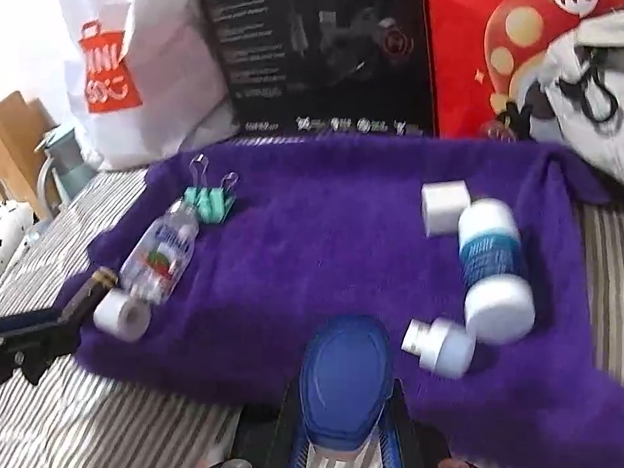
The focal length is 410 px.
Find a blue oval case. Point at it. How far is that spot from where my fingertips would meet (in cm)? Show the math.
Where the fingertips would meet: pixel (348, 399), depth ≈ 12.9 cm
Blue oval case: pixel (345, 376), depth ≈ 10.1 cm
Forward = object depth - fingertip depth = 10.1 - 12.9 = -2.8 cm
Right of the fingertips ≈ -0.1 cm
Down from the fingertips ≈ -1.4 cm
Straight-line distance = sqrt(forward^2 + right^2 + down^2) = sqrt((-2.8)^2 + (-0.1)^2 + (-1.4)^2) = 3.1 cm
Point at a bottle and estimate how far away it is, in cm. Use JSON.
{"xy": [158, 260], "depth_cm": 26.4}
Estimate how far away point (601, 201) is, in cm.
24.8
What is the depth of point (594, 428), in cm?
13.8
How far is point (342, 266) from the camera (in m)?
0.263
